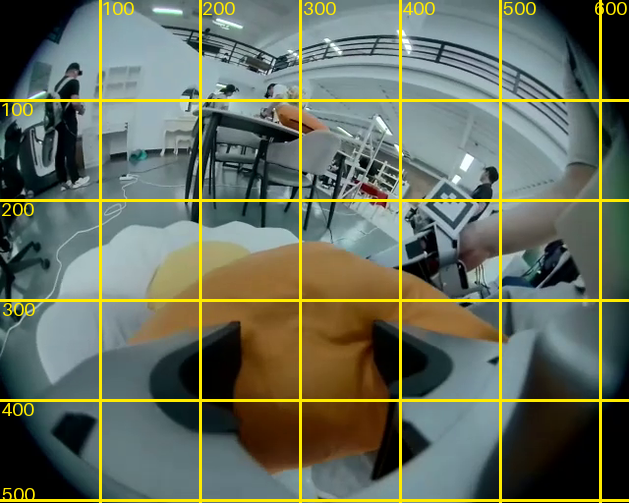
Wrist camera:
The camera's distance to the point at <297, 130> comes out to 0.68 meters.
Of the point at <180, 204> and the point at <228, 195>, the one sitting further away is the point at <228, 195>.
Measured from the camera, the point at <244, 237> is 0.65 meters away.
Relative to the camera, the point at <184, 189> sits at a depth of 1.19 meters.
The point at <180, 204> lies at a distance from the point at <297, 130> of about 1.13 meters.
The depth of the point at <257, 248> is 0.62 meters.
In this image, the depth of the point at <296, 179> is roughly 1.02 meters.
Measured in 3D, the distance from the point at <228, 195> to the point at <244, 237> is 1.06 meters.
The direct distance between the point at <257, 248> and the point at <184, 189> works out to 1.41 meters.
